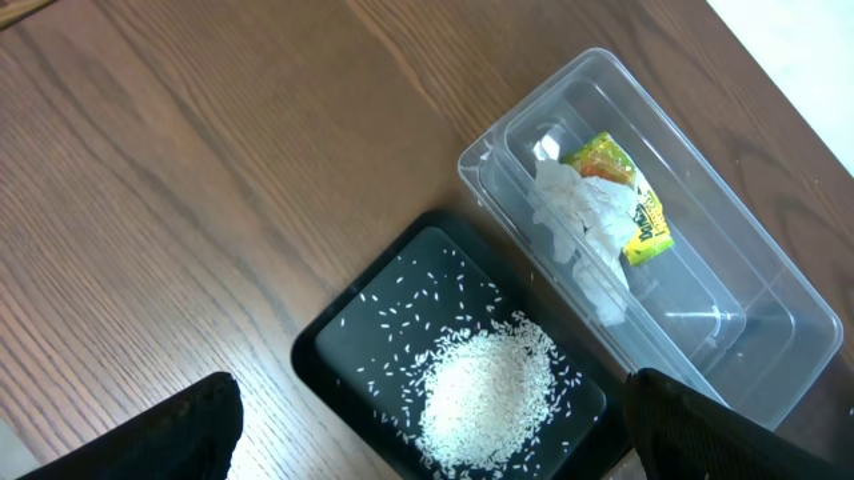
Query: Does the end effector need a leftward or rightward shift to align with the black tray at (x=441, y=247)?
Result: right
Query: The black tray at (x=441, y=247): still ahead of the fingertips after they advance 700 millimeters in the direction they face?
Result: no
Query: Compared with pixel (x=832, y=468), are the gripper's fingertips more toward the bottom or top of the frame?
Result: top
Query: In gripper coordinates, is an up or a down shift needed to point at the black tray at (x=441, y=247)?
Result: down
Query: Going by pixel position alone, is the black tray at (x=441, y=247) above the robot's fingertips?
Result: yes
